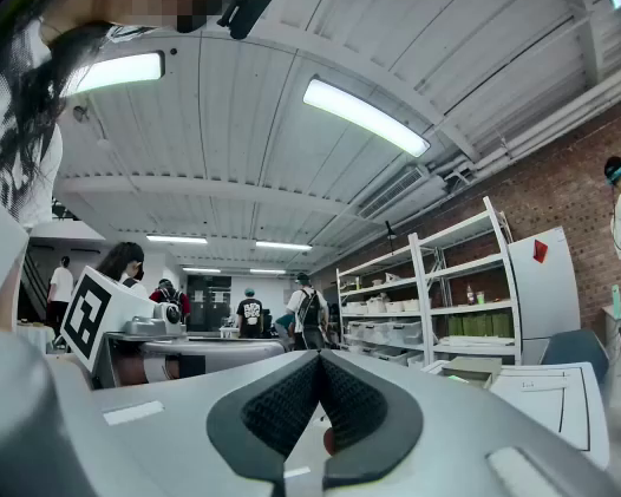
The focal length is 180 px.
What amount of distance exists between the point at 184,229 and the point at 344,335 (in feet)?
13.320

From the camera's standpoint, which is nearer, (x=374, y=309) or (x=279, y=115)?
(x=279, y=115)

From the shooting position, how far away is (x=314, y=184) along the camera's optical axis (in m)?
2.544

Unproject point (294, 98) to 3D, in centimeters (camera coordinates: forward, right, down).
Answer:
(135.4, -15.6, -134.3)

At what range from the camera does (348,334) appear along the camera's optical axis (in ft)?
10.060

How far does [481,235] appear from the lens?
168.1 centimetres

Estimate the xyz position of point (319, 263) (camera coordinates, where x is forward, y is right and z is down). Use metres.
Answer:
(6.106, 0.302, 0.529)

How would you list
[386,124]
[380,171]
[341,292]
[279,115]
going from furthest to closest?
[341,292] → [380,171] → [279,115] → [386,124]

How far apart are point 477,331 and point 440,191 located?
1.835m

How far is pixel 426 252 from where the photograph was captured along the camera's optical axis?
2335mm

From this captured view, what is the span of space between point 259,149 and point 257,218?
164.8 cm

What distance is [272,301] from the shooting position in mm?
6294

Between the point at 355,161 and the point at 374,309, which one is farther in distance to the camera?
the point at 374,309

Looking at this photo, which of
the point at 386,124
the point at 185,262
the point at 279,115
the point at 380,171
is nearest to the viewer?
the point at 386,124

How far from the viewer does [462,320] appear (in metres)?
1.521

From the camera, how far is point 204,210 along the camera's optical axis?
9.698 ft

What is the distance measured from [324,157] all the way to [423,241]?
1572 millimetres

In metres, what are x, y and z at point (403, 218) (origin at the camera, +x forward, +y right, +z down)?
(2.854, 1.595, -0.529)

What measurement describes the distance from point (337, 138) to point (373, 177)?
34.72 inches

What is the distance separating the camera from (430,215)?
2.483 m

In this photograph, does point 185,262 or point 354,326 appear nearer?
point 354,326

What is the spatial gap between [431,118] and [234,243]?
4477 millimetres

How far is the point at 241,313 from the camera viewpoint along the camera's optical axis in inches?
126.22
